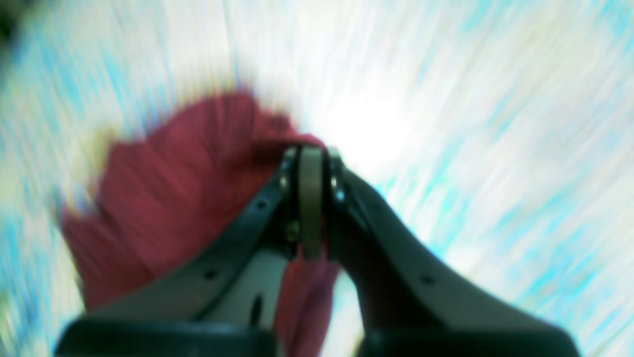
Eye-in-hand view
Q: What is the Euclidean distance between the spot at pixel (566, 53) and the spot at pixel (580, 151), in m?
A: 0.110 metres.
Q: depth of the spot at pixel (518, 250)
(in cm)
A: 22.5 centimetres.
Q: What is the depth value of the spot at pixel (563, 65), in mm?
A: 268 millimetres.
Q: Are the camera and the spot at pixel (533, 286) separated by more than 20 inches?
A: Nope.
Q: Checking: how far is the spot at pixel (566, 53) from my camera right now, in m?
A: 0.272 metres.
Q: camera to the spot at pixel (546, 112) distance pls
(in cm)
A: 25.7 centimetres.
